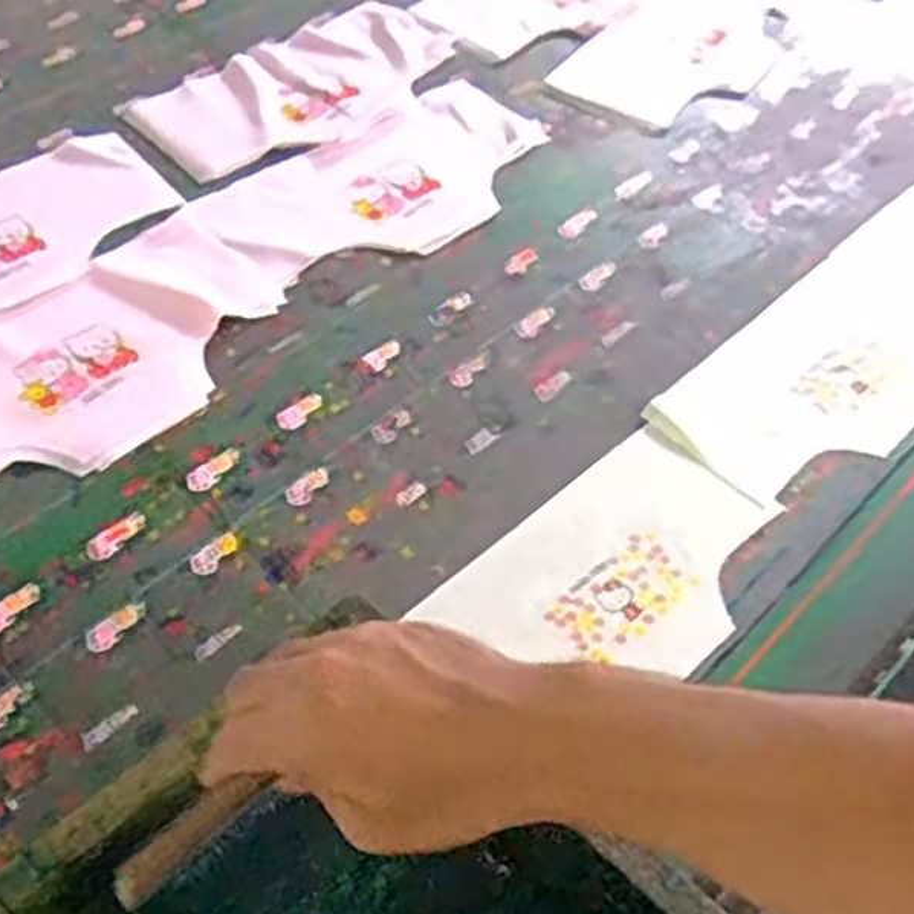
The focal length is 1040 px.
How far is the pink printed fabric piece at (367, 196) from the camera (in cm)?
84.0
